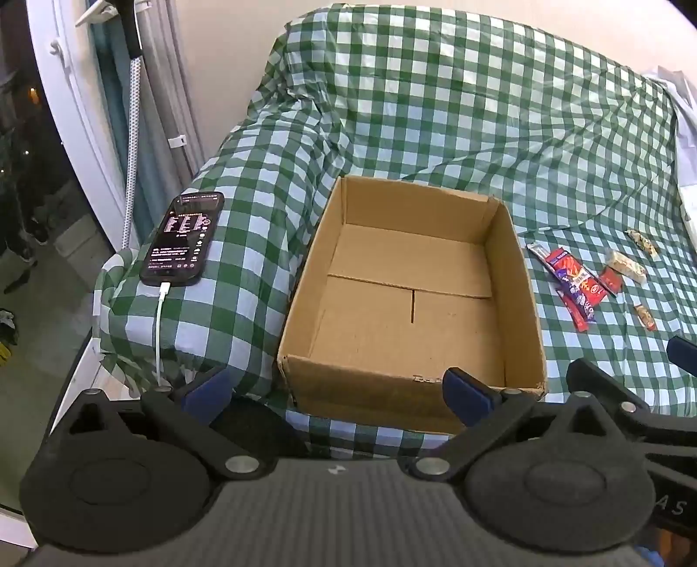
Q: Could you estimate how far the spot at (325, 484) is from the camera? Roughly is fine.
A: About 5 centimeters
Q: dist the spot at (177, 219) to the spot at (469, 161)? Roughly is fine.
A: About 58 centimeters
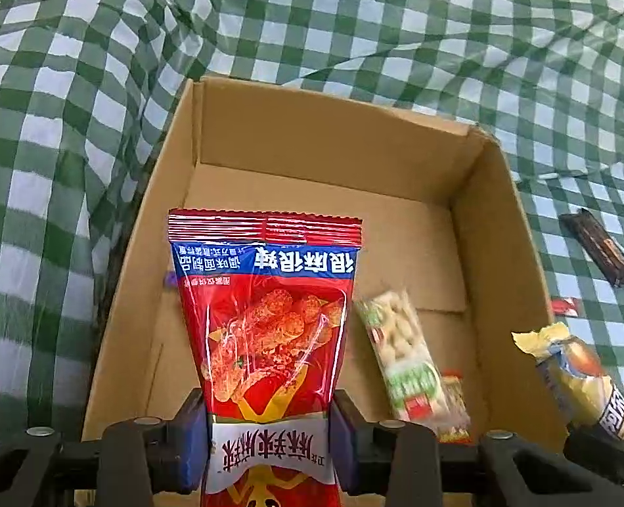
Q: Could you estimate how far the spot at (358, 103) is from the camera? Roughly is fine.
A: About 41 centimeters
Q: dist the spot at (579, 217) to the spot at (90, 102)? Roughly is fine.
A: About 57 centimeters
